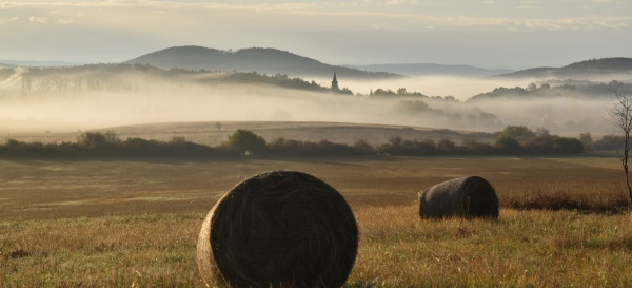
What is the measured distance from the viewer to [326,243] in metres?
10.0

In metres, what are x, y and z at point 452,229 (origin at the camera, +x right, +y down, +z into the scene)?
(3.11, 1.94, 16.86)

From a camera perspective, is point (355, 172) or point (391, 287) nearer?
point (391, 287)

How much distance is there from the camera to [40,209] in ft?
112

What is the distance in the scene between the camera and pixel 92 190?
46656 mm

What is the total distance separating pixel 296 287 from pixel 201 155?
65533 millimetres

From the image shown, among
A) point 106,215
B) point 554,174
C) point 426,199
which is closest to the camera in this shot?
point 426,199

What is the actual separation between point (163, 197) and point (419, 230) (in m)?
24.1

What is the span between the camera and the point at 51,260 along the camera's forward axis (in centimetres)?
1343

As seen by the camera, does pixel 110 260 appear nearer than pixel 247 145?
Yes

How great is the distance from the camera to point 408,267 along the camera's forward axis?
1123 cm

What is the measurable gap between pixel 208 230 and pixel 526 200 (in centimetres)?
1784

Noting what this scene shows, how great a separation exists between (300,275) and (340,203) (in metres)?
1.17

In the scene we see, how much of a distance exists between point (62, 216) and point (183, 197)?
32.1 feet

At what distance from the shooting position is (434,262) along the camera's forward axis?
12.0 metres

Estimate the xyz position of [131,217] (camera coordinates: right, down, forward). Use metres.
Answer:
(-6.11, 2.44, 24.45)

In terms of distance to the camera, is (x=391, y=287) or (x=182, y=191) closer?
(x=391, y=287)

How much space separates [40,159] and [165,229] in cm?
5381

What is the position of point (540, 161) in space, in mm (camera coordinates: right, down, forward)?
(21568, 1717, 70938)

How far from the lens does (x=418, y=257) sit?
41.6 feet

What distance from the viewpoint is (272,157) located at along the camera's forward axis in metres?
74.0

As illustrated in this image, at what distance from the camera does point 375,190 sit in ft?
143

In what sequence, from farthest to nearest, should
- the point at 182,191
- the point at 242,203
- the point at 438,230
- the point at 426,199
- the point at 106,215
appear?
the point at 182,191, the point at 106,215, the point at 426,199, the point at 438,230, the point at 242,203
